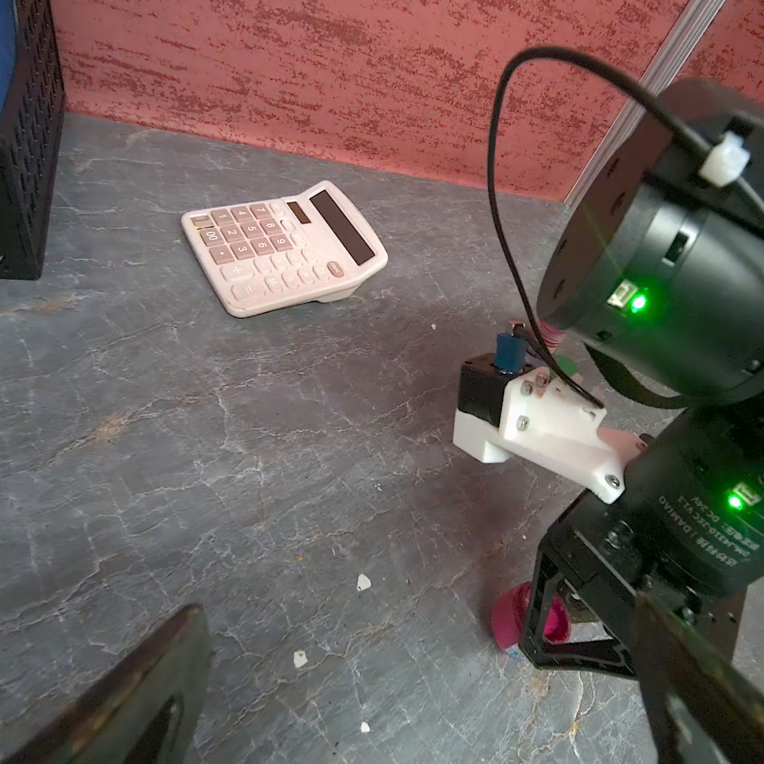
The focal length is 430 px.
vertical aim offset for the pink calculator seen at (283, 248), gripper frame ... up 14 mm
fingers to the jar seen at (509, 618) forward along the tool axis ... 98 mm
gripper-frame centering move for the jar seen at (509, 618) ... right 51 mm / down 136 mm
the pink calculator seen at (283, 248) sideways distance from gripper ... left 117 mm
